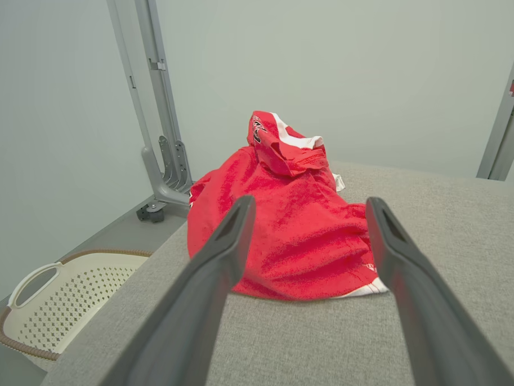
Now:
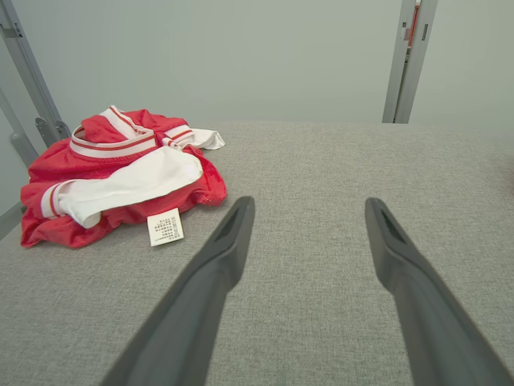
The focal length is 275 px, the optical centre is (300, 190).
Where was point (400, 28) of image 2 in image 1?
[509, 83]
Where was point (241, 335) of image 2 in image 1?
[398, 379]
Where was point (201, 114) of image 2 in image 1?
hidden
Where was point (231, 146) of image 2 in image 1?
[350, 189]
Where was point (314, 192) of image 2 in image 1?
[444, 249]
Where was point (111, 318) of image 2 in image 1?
[280, 338]
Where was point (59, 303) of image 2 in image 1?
[234, 316]
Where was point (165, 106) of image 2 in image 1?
hidden
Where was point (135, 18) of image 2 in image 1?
[258, 63]
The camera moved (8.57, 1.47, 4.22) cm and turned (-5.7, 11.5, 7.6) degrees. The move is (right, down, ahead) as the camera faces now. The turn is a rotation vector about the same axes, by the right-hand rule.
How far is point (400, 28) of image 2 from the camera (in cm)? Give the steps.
Match in image 1: (509, 83)
Lens distortion: too large to triangulate
Depth ~ 64.6 cm
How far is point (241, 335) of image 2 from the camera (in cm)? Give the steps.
Match in image 1: (398, 379)
Lens distortion: small
Corrected for the turn = (398, 379) rotated by (5.7, -11.5, -7.6) degrees = (355, 323)
Parallax in x = 355 - 241 = 114 px
Pixels from centre = 355 - 300 = 55 px
Depth = (focal length * move right - pixels from centre * move ahead) / parallax = (275 * 8.57 - 55 * 4.22) / 114 = (2356.75 - 232.1) / 114 = 2124.65 / 114 = 18.6 cm
